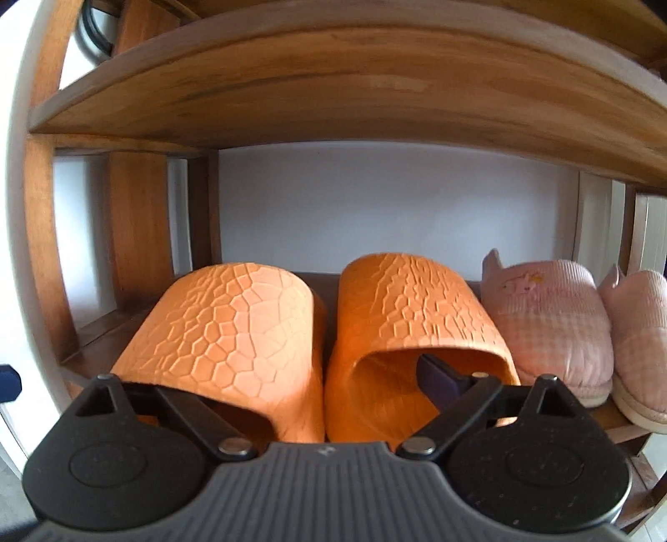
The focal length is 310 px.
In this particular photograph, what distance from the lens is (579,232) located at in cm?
34.6

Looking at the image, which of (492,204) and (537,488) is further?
(492,204)

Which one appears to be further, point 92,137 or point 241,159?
point 241,159

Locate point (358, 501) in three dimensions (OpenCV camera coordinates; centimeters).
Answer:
(0.5, 3.6, 4.3)

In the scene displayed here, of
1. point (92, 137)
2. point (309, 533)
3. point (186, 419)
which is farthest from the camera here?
point (92, 137)

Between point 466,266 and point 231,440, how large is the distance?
1.302ft

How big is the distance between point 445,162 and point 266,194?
9.52 inches

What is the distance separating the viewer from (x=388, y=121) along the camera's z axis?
258 millimetres

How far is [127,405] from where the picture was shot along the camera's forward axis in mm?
67

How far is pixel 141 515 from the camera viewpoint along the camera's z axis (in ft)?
0.12

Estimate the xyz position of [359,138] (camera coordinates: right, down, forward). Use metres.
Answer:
(0.037, -0.177, 0.356)

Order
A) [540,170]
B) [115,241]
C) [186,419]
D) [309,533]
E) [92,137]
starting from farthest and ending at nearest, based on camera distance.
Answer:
[540,170] → [115,241] → [92,137] → [186,419] → [309,533]

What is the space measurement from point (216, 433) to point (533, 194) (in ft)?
1.48

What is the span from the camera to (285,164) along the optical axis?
398 mm

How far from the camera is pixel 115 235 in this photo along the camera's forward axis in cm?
27.2

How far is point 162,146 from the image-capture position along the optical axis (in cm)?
30.6

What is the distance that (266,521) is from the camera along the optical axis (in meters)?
0.04

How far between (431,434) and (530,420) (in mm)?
26

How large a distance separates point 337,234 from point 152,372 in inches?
13.79

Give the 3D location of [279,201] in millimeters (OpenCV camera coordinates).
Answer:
(-67, -110, 412)

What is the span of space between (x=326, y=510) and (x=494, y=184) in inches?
16.68

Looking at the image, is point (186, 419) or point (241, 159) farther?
point (241, 159)

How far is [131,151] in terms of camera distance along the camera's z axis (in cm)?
27.1
